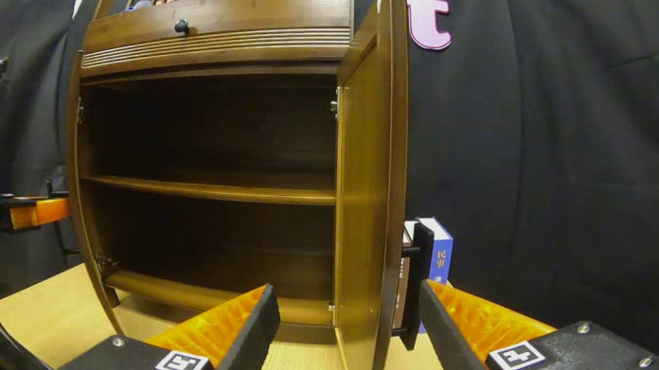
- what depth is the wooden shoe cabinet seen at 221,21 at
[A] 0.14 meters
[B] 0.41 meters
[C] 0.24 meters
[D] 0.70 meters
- B
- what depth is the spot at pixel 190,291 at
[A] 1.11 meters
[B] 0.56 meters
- B
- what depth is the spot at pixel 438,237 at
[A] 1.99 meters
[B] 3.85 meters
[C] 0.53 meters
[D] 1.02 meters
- C
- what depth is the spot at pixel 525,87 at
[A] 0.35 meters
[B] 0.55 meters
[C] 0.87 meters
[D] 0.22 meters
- C
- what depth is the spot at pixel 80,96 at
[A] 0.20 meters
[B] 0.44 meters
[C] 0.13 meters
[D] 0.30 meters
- B
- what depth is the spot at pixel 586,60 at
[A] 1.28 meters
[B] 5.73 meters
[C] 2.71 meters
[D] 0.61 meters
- D
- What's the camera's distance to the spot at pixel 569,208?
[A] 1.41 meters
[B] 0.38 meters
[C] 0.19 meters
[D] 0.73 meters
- D
